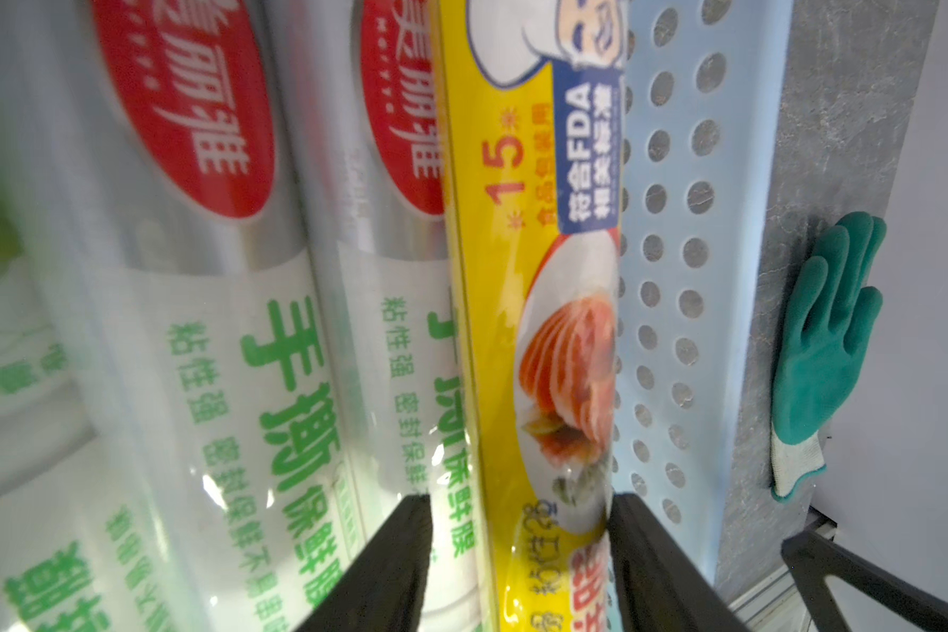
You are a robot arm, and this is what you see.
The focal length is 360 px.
Please estimate the fingertips' distance from the stray yellow plastic wrap roll. Use metres. Digits only. -> 0.097
Along the gripper's pointing direction, would the green glove located at <830, 309> lie beyond a 0.08 m advance? -> yes
Lateral shift needed to align the end effector with the green glove located at <830, 309> in metres? Digits only. Count right as positive. -> 0.236
